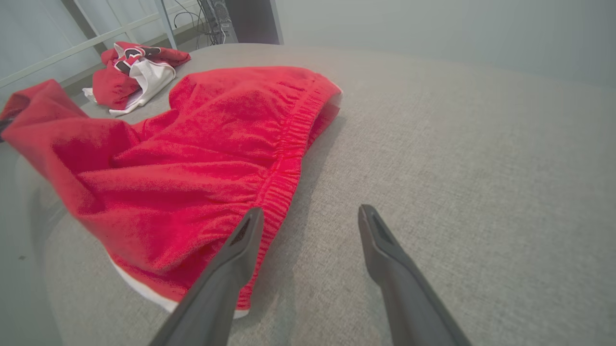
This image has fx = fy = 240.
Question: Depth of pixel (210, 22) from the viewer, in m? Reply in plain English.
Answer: Looking through the camera, pixel (210, 22) is about 1.035 m away.

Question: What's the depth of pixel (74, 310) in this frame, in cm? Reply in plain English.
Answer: Seen from the camera, pixel (74, 310) lies at a depth of 17.1 cm.

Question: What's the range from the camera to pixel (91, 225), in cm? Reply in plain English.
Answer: The distance between the lens and pixel (91, 225) is 12.4 cm.

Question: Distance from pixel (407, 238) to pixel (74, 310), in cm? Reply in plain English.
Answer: From pixel (74, 310) to pixel (407, 238) it is 24.8 cm.

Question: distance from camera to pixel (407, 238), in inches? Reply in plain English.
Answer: The distance between the lens and pixel (407, 238) is 5.5 in.

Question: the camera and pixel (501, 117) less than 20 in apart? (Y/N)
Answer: Y.

